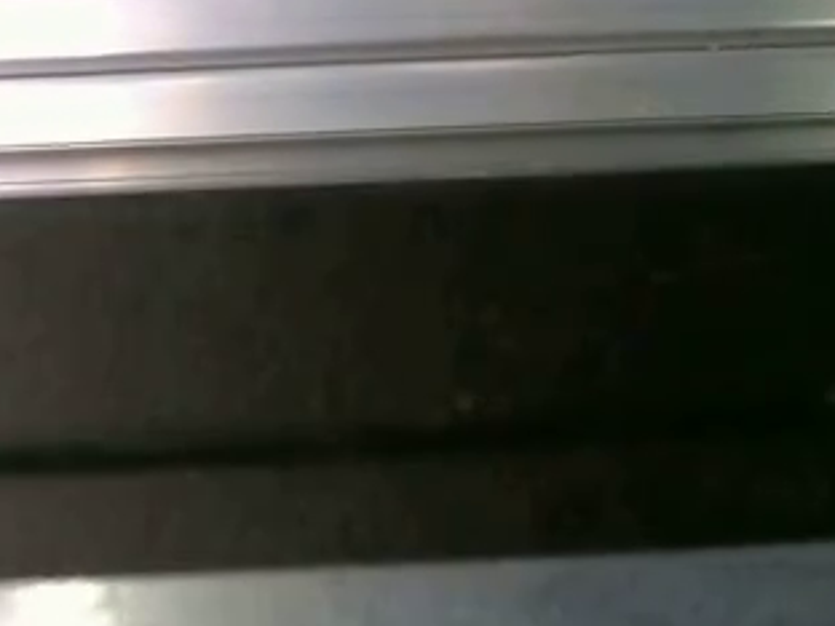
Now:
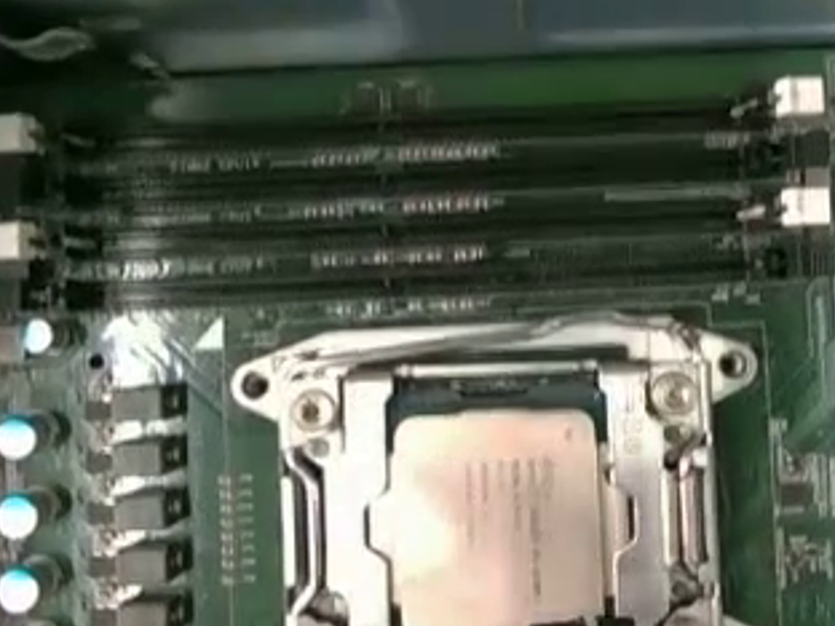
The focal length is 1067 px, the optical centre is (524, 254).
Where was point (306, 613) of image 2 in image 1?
out of view
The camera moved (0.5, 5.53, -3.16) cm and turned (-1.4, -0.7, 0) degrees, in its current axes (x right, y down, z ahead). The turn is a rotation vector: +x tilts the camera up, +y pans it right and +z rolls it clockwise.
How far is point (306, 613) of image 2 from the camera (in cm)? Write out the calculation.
In image 1: out of view, so can't triangulate
Estimated depth: about 20.3 cm
